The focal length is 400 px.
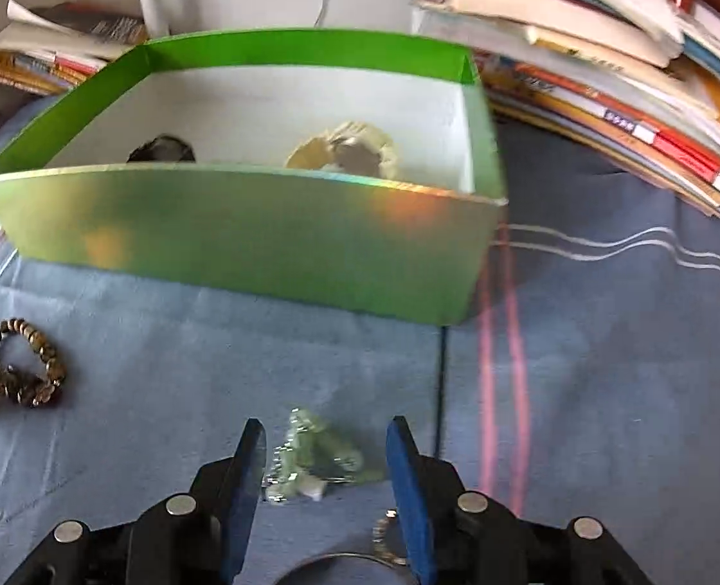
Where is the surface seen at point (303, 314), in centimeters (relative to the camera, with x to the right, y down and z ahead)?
(-2.6, 1.0, 18.0)

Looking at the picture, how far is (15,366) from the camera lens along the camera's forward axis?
151 mm

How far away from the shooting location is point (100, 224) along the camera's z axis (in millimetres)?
158

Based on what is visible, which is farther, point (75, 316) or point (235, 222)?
point (75, 316)

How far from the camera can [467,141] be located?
0.216 m

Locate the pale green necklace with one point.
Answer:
[318, 458]

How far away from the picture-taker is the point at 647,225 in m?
0.221

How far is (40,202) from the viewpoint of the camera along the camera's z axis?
0.490ft

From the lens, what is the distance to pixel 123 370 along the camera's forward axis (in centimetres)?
15.7

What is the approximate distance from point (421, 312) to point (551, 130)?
0.730 feet

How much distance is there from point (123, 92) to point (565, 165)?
35.8 centimetres

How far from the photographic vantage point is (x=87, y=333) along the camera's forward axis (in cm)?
16.8

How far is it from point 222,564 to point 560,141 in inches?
13.45

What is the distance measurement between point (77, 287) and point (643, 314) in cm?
32.3

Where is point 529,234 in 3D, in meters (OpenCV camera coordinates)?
(0.101, -0.036, 0.219)

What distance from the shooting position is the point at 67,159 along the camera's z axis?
21.8 cm

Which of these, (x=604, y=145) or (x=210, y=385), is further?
(x=604, y=145)

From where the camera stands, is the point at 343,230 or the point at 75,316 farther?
the point at 75,316
